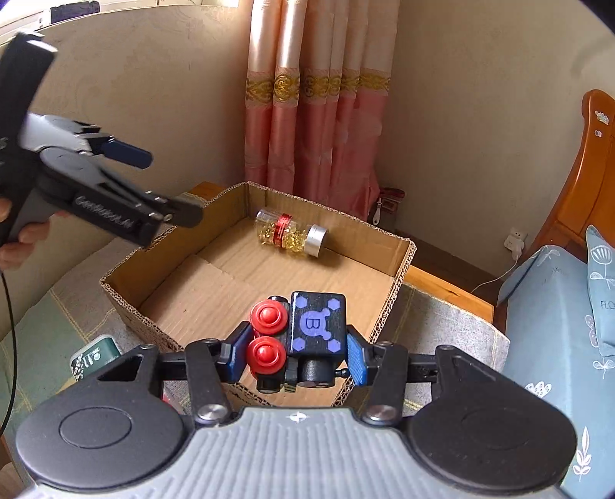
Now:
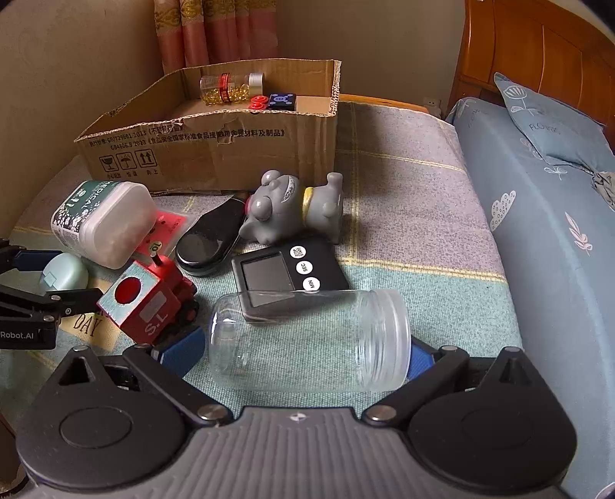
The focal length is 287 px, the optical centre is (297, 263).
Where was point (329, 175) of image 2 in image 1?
hidden
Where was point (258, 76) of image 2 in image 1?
[321, 232]
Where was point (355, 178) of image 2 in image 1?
hidden
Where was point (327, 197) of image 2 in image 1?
hidden
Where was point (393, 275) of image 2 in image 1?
out of view
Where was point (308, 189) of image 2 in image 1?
hidden
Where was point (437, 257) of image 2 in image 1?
out of view
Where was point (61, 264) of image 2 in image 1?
hidden
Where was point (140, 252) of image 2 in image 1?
hidden
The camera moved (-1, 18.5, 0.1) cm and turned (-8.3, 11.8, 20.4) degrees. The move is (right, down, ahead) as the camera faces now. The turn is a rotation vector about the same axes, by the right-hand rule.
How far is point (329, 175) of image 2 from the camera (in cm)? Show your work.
In image 1: hidden, so can't triangulate
Estimated depth ≈ 19.1 cm
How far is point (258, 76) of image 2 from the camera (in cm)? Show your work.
In image 1: (321, 232)
Lens distortion: too large to triangulate
Estimated depth ≈ 33.8 cm
